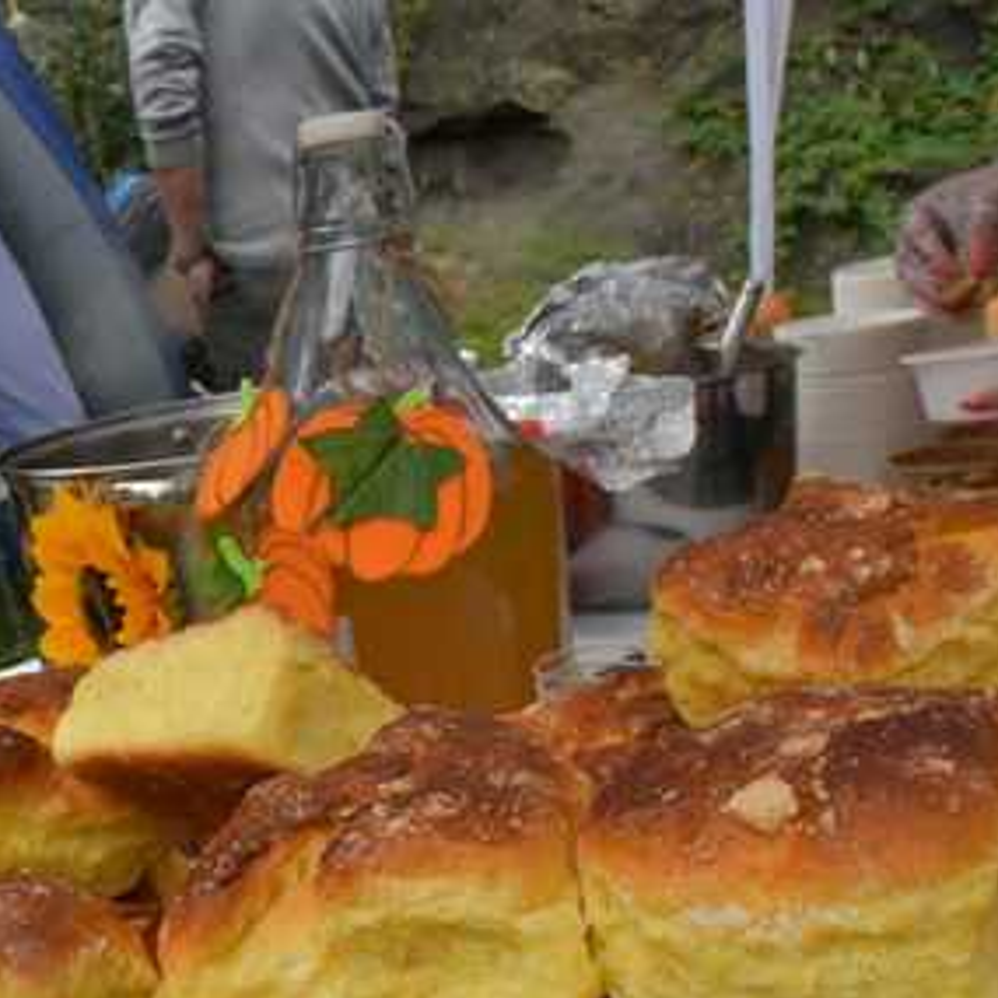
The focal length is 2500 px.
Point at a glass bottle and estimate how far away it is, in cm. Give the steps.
Location: (390, 456)
Endpoints: (306, 127), (446, 702)
Span in the image = √((446 - 306)² + (702 - 127)²) = 592 px
Actual span ≈ 23.5 cm
Distance = focal length · actual span / span in the image = 2500 · 23.5 / 592 = 99.2 cm
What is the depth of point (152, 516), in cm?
105.3
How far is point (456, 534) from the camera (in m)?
0.964
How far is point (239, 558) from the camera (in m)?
0.978
